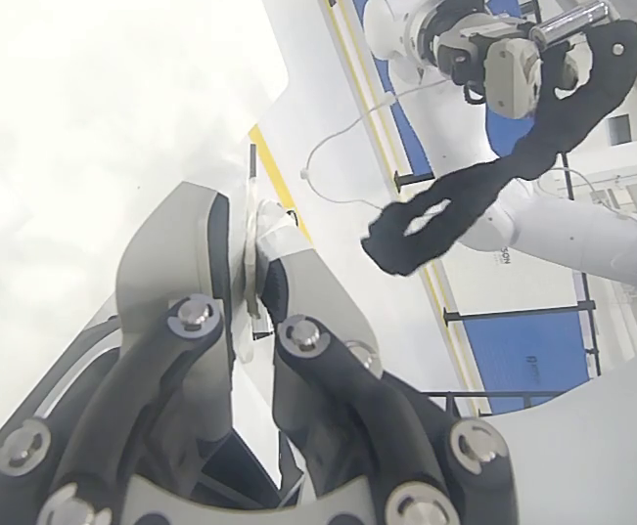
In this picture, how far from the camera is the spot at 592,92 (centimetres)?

Close to 33.6 cm.

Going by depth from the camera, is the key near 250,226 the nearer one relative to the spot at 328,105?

Yes

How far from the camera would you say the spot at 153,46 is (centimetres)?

The depth is 47.9 cm.

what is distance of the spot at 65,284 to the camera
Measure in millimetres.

358 mm, roughly.

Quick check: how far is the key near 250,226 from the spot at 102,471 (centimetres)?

Looks like 6.9 cm.

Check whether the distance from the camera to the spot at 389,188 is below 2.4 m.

No

